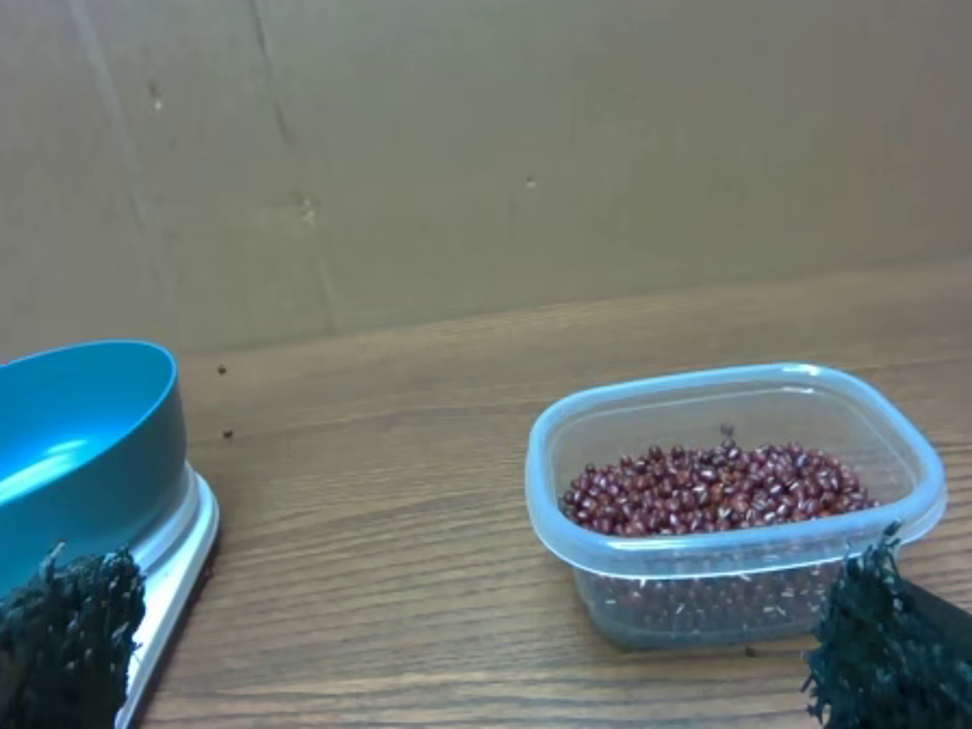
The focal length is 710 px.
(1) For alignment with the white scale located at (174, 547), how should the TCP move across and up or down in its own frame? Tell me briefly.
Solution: The gripper should go 16.4cm to the left and 17.9cm down.
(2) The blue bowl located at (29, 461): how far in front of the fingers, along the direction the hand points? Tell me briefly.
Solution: 27.2cm in the pointing direction.
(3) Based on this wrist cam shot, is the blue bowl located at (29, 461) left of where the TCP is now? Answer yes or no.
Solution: yes
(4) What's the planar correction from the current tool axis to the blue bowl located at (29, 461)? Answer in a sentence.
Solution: It's 27.4cm to the left and 16.8cm down in the gripper's frame.
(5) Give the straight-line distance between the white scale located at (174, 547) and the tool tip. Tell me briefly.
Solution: About 32.1cm straight-line.
